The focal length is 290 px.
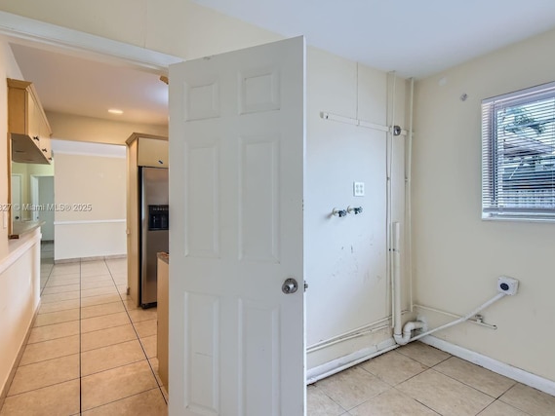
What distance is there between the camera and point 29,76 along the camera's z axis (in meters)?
2.75

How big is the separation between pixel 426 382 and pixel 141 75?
11.6ft

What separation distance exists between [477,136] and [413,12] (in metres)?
1.16

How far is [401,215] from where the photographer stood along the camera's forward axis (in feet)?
8.85

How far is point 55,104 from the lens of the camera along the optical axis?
3.50 metres

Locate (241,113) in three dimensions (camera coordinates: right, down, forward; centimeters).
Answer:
(-18, -47, 143)

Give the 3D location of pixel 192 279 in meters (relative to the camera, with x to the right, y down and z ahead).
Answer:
(-0.46, 0.38, 1.54)

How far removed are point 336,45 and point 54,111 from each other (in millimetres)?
3726

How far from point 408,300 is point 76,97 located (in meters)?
4.18

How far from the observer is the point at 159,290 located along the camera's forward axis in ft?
6.81

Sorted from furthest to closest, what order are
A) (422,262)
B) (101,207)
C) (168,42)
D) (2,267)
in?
(101,207) → (422,262) → (2,267) → (168,42)

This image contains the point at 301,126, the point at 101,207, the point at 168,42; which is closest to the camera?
the point at 301,126

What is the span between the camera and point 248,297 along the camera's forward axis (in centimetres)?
143

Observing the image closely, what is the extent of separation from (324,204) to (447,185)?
1175 millimetres

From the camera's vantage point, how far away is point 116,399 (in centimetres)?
190

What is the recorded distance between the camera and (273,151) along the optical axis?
4.53 ft

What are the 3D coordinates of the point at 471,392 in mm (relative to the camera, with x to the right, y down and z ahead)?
(1350, 1282, 1974)

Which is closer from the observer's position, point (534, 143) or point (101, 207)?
point (534, 143)

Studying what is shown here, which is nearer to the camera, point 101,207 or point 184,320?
point 184,320

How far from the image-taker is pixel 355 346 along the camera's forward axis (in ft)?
7.87

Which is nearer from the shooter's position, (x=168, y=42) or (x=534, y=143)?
(x=168, y=42)

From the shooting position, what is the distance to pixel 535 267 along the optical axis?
2029 millimetres

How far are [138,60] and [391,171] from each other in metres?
2.13
